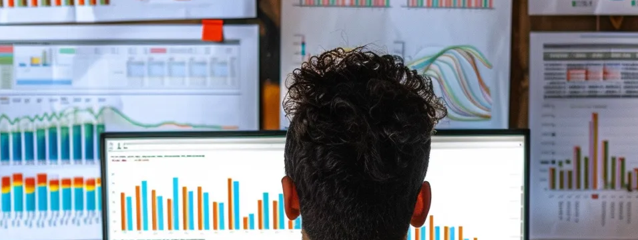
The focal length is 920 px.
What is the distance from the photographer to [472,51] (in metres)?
1.75

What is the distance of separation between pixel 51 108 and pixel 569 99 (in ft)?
3.25

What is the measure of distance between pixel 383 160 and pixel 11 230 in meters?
1.06

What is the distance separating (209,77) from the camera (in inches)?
69.4

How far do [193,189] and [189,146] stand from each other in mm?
75

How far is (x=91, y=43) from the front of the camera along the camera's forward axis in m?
1.76

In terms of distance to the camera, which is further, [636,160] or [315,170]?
[636,160]

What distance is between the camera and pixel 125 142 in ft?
5.22

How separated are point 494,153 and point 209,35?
58 cm

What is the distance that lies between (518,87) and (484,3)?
174mm

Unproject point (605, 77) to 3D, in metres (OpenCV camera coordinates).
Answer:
(0.55, -0.08, 1.75)

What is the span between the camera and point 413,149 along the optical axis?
1.00 meters

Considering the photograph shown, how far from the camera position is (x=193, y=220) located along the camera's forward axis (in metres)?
1.59

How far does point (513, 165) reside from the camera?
5.23 feet

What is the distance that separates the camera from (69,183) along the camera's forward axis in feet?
5.84

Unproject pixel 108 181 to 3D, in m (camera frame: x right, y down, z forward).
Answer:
(-0.36, 0.11, 1.59)

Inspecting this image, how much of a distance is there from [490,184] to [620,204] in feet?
1.09

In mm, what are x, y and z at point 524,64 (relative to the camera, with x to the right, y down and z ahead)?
(395, -107, 1765)

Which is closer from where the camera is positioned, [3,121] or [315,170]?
[315,170]

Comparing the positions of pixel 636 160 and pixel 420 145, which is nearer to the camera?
pixel 420 145

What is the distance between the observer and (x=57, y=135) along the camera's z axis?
178 cm
